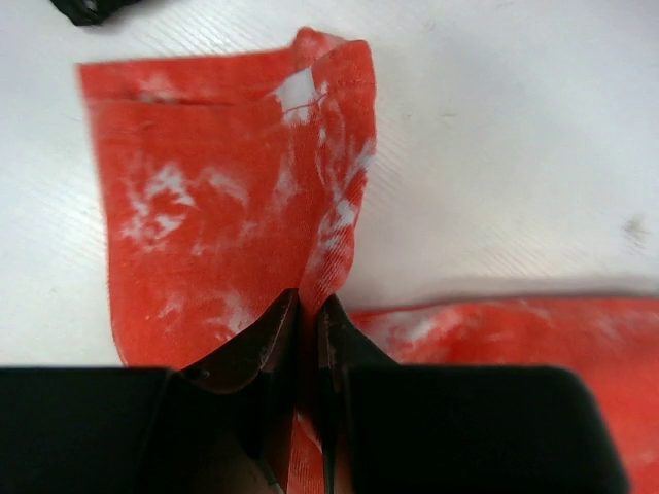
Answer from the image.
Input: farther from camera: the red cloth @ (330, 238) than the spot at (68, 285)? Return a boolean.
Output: false
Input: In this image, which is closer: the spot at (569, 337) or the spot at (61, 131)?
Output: the spot at (61, 131)
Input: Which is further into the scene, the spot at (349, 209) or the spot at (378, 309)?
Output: the spot at (378, 309)
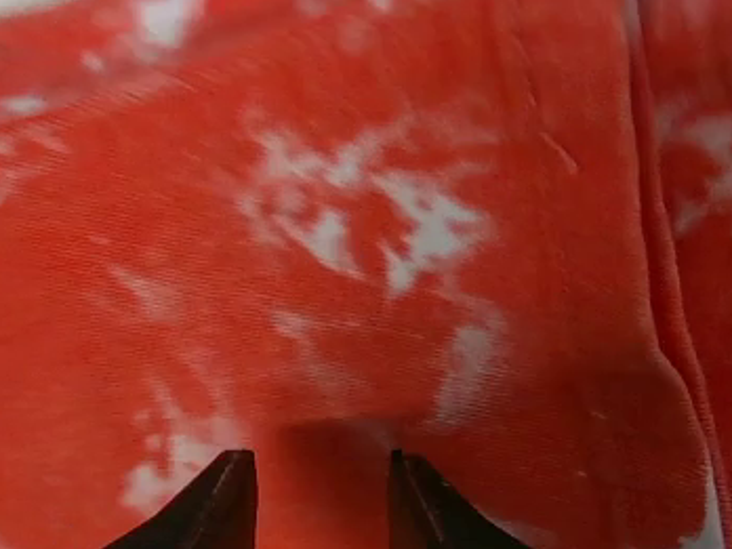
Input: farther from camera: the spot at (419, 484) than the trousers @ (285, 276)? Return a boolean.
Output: false
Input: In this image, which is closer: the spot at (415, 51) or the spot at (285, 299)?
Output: the spot at (415, 51)
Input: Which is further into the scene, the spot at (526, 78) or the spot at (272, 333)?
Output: the spot at (272, 333)
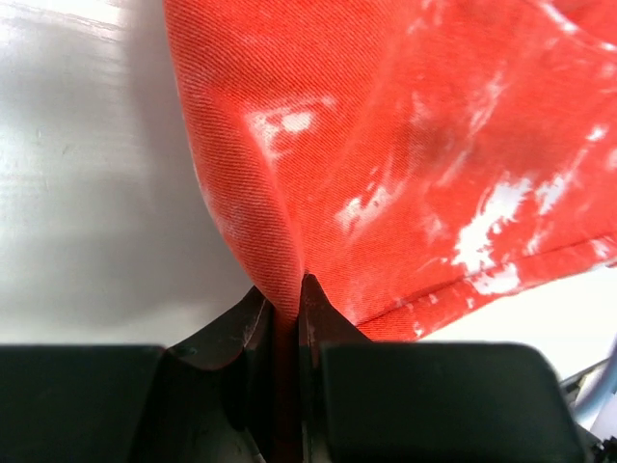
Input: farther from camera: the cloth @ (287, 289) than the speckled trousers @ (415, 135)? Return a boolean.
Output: false
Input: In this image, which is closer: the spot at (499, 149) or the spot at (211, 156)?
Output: the spot at (211, 156)
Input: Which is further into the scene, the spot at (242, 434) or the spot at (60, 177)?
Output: the spot at (60, 177)
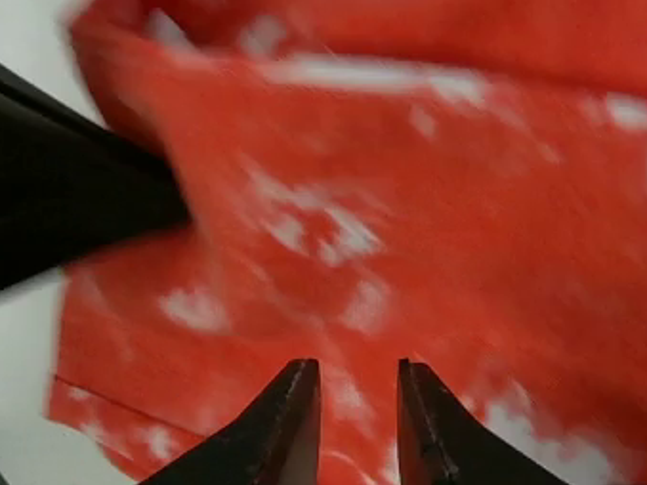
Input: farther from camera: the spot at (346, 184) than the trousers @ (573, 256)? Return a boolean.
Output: true
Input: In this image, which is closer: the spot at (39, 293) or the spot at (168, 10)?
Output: the spot at (168, 10)
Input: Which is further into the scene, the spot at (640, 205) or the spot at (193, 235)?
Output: the spot at (193, 235)
